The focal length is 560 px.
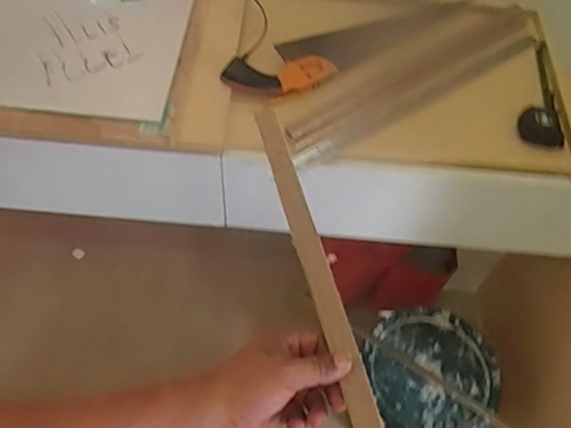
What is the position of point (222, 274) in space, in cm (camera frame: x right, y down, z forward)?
(-19.9, 18.9, 175.5)

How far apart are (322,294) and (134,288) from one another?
4.325ft

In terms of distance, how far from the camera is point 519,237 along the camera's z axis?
99.0 centimetres

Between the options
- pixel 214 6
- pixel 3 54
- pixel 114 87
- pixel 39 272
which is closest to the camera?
pixel 114 87

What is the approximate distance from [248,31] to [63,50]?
0.303 metres

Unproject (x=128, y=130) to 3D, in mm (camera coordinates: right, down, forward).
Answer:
(-232, -123, 833)

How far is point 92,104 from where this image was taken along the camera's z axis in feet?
2.888

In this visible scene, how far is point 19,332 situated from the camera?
1.682m

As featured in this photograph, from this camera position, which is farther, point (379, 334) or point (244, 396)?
point (379, 334)

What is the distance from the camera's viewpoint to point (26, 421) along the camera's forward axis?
15.18 inches

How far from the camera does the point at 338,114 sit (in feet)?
2.943

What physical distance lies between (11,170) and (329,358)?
1157mm

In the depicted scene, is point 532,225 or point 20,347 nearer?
point 532,225

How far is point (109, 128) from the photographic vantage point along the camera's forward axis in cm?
84.4

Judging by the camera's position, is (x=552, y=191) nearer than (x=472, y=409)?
Yes

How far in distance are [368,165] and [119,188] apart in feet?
2.853

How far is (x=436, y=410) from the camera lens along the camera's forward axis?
1.170 m

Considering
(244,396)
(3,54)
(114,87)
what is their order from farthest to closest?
1. (3,54)
2. (114,87)
3. (244,396)

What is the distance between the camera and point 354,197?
91.9cm

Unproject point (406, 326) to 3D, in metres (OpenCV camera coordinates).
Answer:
(0.275, 0.257, 1.259)

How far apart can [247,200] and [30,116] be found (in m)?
0.386

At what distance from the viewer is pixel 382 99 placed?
0.924 m

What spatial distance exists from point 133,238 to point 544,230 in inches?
46.43
